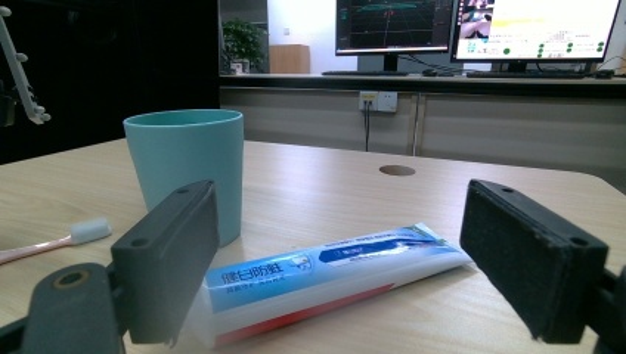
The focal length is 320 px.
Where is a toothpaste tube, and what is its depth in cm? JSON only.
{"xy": [259, 294], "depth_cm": 16.0}
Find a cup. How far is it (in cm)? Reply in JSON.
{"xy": [185, 142], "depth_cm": 20.9}
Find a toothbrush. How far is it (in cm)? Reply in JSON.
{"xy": [90, 230], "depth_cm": 26.6}
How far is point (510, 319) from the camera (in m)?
0.18
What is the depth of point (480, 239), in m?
0.09
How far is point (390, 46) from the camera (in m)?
1.70
